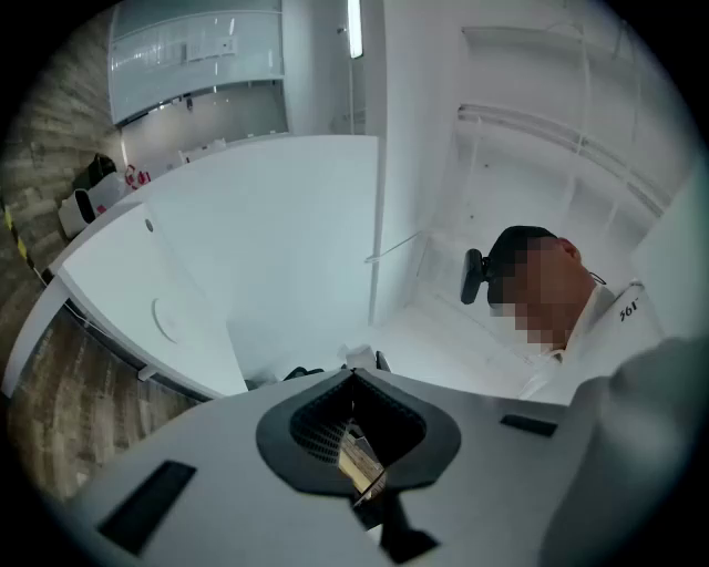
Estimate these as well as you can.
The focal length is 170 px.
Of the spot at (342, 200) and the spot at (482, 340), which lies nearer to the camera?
the spot at (342, 200)
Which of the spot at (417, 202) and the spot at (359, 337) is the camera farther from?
the spot at (359, 337)
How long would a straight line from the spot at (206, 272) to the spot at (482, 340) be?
3.5m
